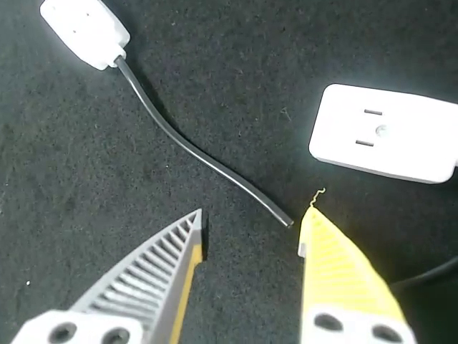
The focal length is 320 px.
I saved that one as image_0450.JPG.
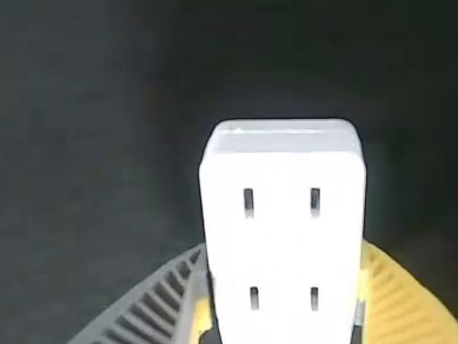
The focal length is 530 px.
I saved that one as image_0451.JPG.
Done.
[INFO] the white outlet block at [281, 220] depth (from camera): 4.4 inches.
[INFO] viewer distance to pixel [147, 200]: 6.0 inches.
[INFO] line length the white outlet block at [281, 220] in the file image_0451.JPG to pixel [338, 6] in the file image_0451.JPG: 2.1 inches.
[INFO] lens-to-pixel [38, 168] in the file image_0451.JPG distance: 5.9 inches.
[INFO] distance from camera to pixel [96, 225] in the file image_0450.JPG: 7.2 inches.
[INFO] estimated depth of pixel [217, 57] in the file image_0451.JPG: 5.2 inches.
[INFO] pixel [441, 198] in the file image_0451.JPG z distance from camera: 5.6 inches.
